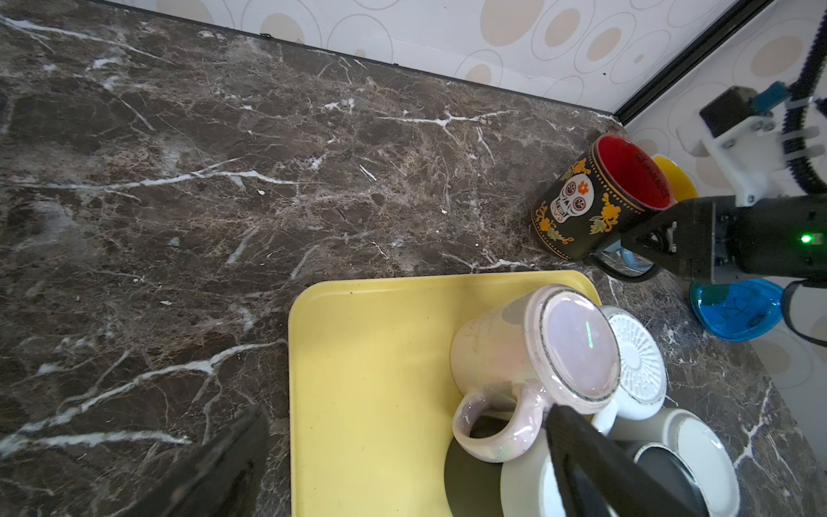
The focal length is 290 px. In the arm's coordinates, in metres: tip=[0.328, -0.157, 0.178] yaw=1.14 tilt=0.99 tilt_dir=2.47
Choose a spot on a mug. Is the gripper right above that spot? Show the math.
Mug: pixel (535, 354)
Where the gripper would land: (335, 424)
Gap right in the picture: about 0.106 m
Gap up in the picture: about 0.037 m
Picture right, in the arm's axes = (cos(yaw), sin(yaw)) = (cos(1.14), sin(1.14)) = (0.418, 0.909)
Picture up, in the arm's axes = (-sin(yaw), cos(yaw)) = (-0.909, 0.418)
Move = gap right * picture right + gap up * picture up = 0.106 * (0.418, 0.909) + 0.037 * (-0.909, 0.418) = (0.011, 0.112) m
Target = tip + move = (0.328, -0.157) + (0.011, 0.112) = (0.339, -0.045) m
Length of the move = sqrt(0.011^2 + 0.112^2) = 0.113 m
Lined up (within 0.02 m)? 0.113 >= 0.02, so no
